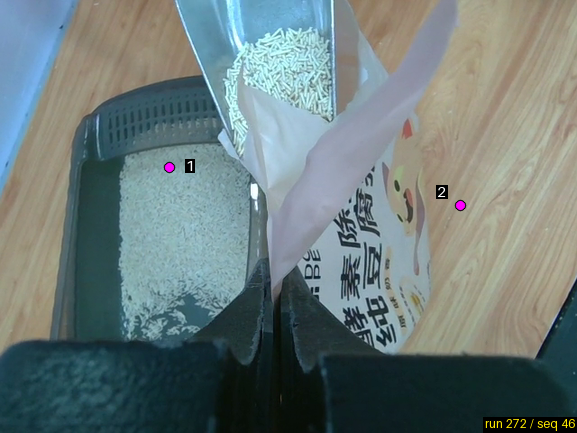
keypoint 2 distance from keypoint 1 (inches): 13
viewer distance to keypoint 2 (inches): 15
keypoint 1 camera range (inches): 19
